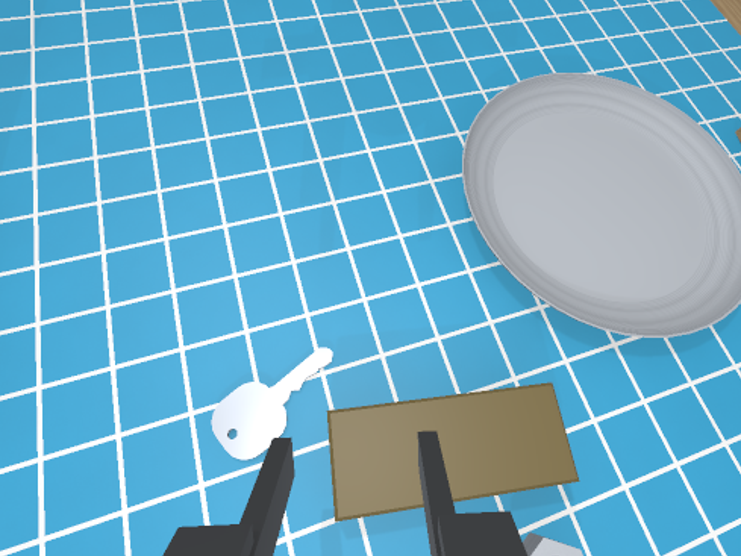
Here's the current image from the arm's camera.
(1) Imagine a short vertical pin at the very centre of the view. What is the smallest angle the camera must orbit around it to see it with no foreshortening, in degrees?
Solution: 68 degrees
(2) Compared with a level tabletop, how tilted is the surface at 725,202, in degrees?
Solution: 26 degrees
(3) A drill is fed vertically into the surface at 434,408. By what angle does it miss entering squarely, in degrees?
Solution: 2 degrees
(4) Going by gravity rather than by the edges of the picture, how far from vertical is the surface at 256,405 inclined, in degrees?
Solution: 90 degrees
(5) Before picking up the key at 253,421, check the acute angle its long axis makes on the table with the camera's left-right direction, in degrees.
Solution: 42 degrees
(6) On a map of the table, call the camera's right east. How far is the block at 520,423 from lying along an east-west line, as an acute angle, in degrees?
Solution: 7 degrees
